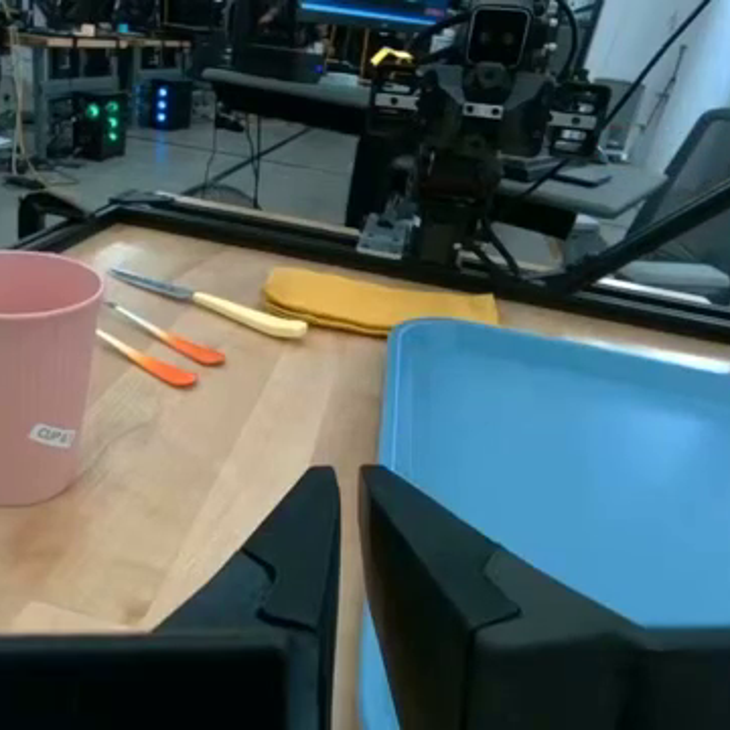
Left/right offset of the pink cup with respect to the end effector?
The side-to-side move that centers the gripper on the pink cup is 0.13m to the left.
Could you work out how far sideways the hand needs to shift to line up with the knife at <280, 327>?
Measured sideways from the fingers, the position of the knife at <280, 327> is 0.01m to the left.
Checking: how far is the pink cup from my camera right now?
The camera sees the pink cup at a depth of 0.29m.
How far ahead along the tool axis is the knife at <280, 327> from the TCP?
To be level with the knife at <280, 327>, the gripper must still advance 0.42m.
